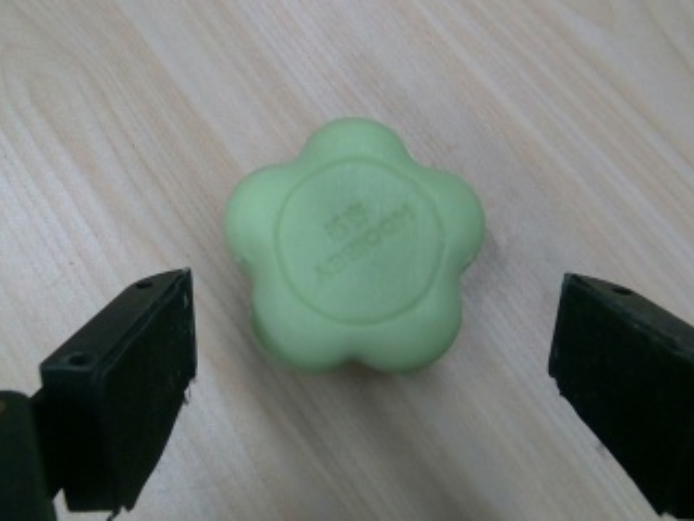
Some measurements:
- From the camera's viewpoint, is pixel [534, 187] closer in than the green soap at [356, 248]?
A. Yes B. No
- B
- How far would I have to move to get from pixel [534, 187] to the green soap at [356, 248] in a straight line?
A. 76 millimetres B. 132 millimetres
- A
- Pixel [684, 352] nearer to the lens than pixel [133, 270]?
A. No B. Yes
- B
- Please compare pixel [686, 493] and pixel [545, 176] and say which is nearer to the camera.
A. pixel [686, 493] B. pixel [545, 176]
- A
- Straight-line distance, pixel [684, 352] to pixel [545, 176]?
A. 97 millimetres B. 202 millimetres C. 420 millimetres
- A
